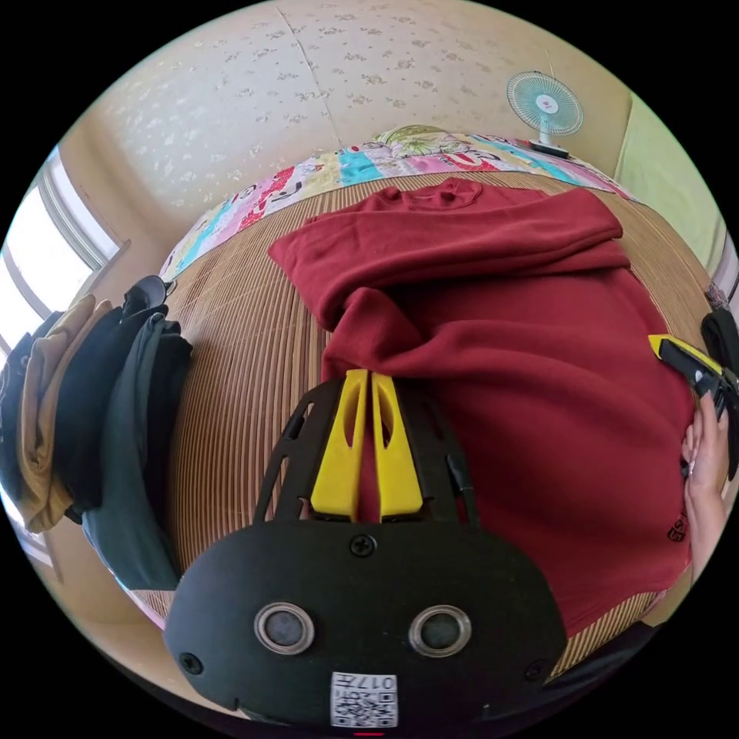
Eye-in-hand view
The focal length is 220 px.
(1) Hey, which is nearer the camera, the spot at column 310, row 436 or the spot at column 376, row 186?
(a) the spot at column 376, row 186
(b) the spot at column 310, row 436
Solution: b
(2) By how much does the camera's distance to the spot at column 297, row 196 exceed its distance to the spot at column 305, row 206?
(a) 16.2 centimeters
(b) 8.0 centimeters
Solution: b
(3) Estimate how far the spot at column 305, row 206 lies from the spot at column 376, row 186 in the physical scene.
(a) 117.9 centimeters
(b) 35.6 centimeters
(c) 19.6 centimeters
(d) 64.8 centimeters
Solution: c
(4) How far off is the spot at column 222, row 509 from whoever took this picture?
(a) 8.9 centimeters
(b) 16.2 centimeters
(c) 2.6 centimeters
(d) 4.8 centimeters
Solution: b
(5) What's the camera's distance to the spot at column 308, row 468?
(a) 7.2 centimeters
(b) 1.5 centimeters
(c) 15.7 centimeters
(d) 3.3 centimeters
Solution: a
(6) The spot at column 429, row 513 is how far from the camera?
(a) 1.9 centimeters
(b) 6.1 centimeters
(c) 11.0 centimeters
(d) 3.4 centimeters
Solution: b
